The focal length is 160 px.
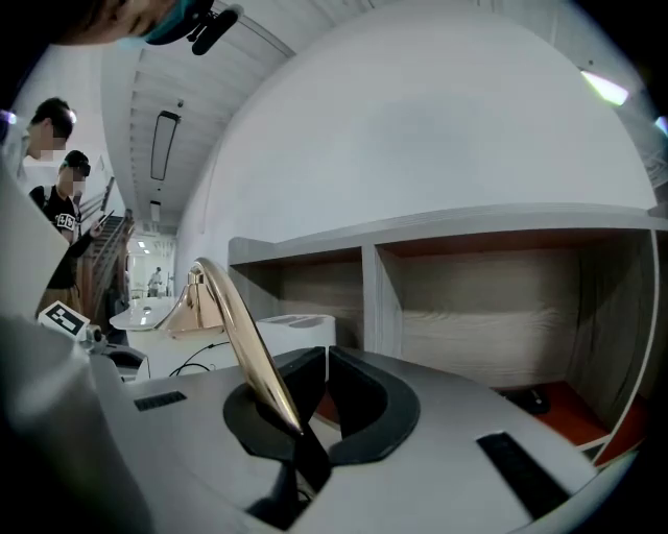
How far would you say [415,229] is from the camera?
11.1 cm

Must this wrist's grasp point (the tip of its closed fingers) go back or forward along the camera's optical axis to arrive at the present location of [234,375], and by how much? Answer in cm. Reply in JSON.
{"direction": "back", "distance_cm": 4.8}

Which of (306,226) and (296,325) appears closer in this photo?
(296,325)

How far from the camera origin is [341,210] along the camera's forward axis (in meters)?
0.29

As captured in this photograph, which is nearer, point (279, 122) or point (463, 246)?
point (463, 246)

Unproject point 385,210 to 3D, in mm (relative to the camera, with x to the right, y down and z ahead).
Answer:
(85, -91, 245)

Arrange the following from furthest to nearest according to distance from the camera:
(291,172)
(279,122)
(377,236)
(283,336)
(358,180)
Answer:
1. (279,122)
2. (291,172)
3. (358,180)
4. (283,336)
5. (377,236)

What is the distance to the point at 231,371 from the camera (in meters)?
0.06

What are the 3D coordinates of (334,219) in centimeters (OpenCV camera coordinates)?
(0.1, -9.0, 30.2)

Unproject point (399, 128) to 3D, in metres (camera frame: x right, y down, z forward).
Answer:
(0.122, -0.255, 0.226)

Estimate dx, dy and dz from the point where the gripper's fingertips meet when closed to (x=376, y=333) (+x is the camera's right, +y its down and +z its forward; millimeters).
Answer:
(44, 7, 23)

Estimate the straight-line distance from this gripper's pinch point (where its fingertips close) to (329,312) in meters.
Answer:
0.21

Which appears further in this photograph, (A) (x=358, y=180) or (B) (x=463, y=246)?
(A) (x=358, y=180)

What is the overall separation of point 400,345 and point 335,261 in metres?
0.18

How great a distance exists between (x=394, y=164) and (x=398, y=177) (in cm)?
3.0

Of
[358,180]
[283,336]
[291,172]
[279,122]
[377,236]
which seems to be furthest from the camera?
[279,122]

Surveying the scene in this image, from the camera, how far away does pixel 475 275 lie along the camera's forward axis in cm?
17.7

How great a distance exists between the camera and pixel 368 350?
0.13 metres

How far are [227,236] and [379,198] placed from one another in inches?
28.02

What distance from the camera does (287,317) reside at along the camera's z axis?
0.32 metres

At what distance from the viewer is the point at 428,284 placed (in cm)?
21.5

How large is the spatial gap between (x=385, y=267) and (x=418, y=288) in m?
0.11

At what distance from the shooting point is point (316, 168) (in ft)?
1.11

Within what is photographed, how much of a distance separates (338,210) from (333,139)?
0.19m

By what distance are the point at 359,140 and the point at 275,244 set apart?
0.32 m

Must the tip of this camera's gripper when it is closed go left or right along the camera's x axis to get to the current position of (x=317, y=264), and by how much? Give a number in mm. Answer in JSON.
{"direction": "left", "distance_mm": 27}

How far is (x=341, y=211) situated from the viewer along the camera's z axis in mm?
294
